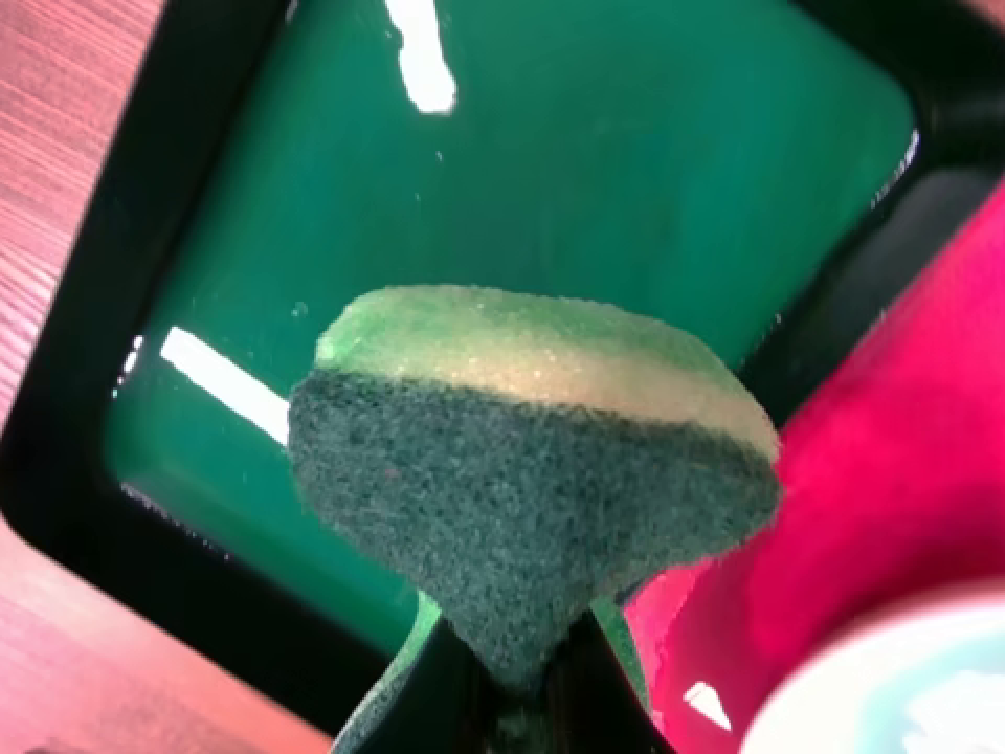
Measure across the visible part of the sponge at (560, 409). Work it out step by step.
Physical span ≈ 3.9 cm
Edges: (407, 576), (644, 319)
Span in the image = √((644 - 407)² + (576 - 319)²) = 350 px
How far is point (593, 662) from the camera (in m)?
0.070
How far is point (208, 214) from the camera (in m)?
0.221
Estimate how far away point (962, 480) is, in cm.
21.0
